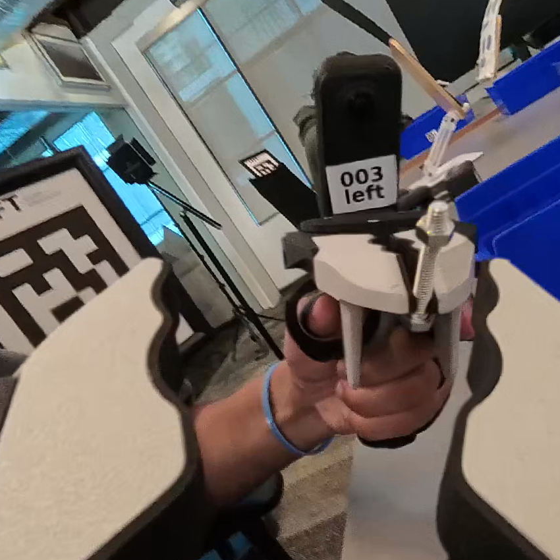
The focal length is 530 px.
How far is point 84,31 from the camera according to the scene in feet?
16.814

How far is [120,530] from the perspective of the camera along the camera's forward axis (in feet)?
0.216

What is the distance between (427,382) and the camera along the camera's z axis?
25.2 cm

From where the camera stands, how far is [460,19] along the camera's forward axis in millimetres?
3605

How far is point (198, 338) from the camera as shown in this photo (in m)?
0.745

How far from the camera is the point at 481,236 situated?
1.786 ft

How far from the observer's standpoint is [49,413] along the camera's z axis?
8.4cm

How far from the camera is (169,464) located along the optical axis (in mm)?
74
